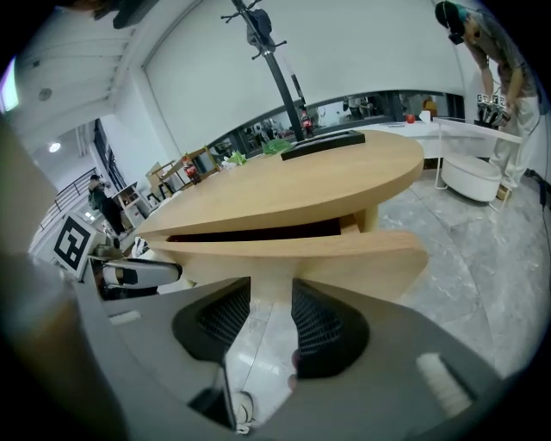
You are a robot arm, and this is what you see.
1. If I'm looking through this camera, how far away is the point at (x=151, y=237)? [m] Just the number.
0.232
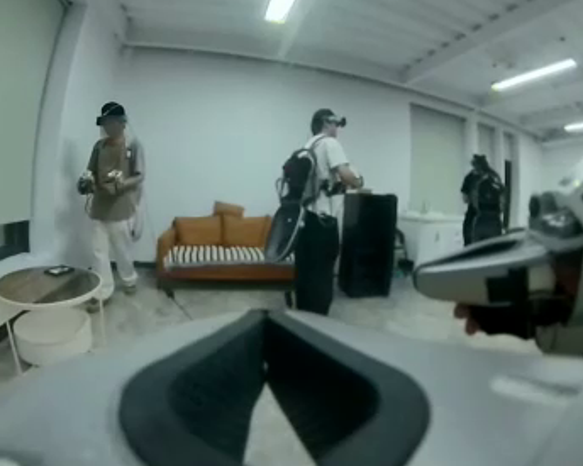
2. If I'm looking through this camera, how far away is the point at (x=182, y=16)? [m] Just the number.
1.948
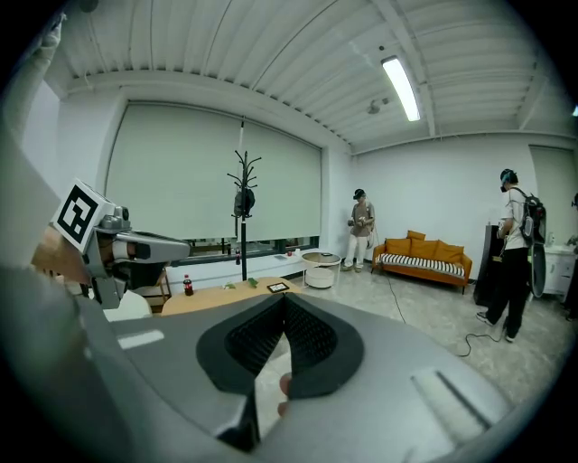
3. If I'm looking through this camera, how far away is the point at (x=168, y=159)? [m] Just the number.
1.263
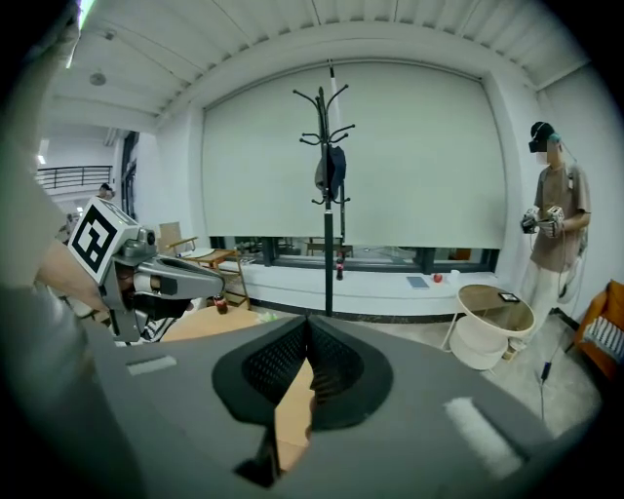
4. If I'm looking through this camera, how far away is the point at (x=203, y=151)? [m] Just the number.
1.522
